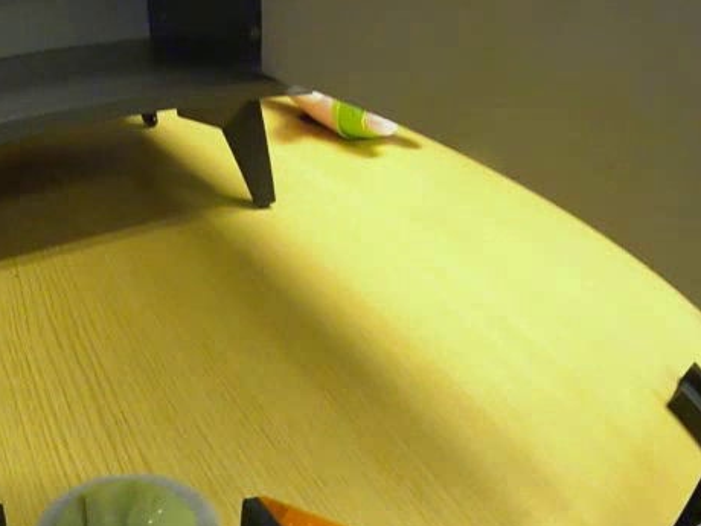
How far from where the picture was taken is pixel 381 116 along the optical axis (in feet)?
0.93

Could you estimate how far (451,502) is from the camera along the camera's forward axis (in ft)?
0.71

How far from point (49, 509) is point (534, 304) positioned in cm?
36.5

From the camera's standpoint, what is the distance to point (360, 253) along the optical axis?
380 millimetres

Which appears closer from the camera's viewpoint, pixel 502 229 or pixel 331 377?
pixel 331 377

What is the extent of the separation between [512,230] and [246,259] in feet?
0.94

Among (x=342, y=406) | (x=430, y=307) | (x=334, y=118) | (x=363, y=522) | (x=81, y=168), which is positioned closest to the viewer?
(x=363, y=522)

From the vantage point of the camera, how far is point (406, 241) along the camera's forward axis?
1.353 ft

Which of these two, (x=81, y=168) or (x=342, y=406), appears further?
(x=81, y=168)

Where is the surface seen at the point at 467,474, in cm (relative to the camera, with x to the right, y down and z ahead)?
(7.4, 11.8, 23.3)

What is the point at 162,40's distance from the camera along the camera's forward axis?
47.7 cm

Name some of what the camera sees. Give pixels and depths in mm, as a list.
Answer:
- worktop [119, 339]: 252 mm

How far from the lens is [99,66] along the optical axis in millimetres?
348

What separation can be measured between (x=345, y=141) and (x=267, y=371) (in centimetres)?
41.3

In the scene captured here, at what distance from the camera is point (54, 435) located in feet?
0.61

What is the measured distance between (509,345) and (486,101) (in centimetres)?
18.1

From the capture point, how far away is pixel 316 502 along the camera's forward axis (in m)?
0.20

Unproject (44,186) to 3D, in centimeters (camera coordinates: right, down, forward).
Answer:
(-27.9, -8.8, 38.5)
